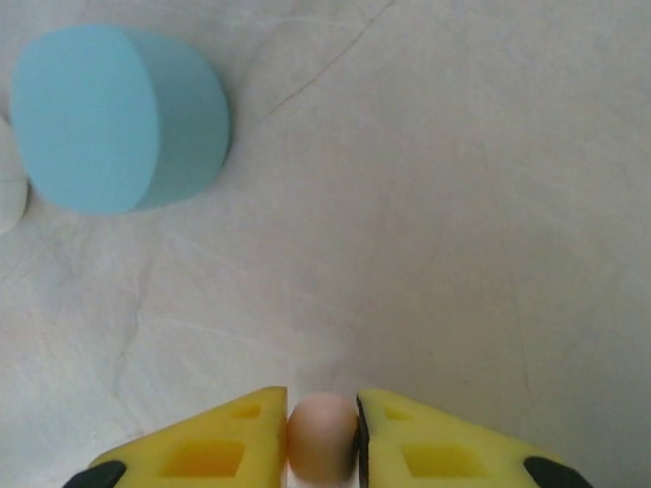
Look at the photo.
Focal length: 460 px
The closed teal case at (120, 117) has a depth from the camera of 9.1 cm.
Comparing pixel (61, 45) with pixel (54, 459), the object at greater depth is pixel (54, 459).
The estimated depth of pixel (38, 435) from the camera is 21.4 cm.
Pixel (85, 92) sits 9.5 cm from the camera.
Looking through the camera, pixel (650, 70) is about 6.5 cm away.
